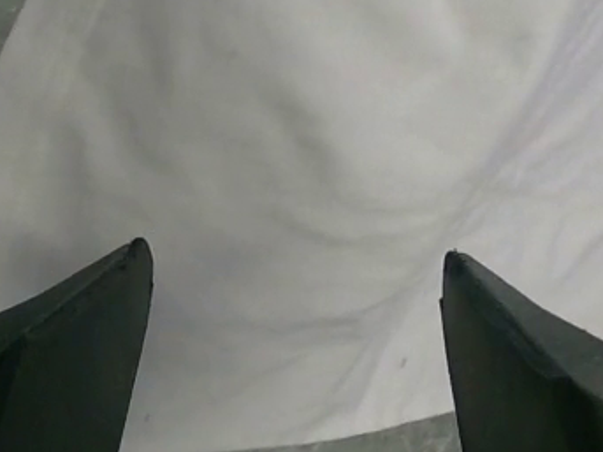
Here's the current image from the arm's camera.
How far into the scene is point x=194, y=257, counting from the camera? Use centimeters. ~25.7 centimeters
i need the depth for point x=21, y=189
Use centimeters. ~21.9 centimeters
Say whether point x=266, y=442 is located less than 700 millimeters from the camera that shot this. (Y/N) Y
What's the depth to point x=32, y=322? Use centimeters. ~9.9 centimeters
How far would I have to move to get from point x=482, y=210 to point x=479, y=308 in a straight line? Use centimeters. ~25.2 centimeters
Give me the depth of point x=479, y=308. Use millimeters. ~116 millimeters
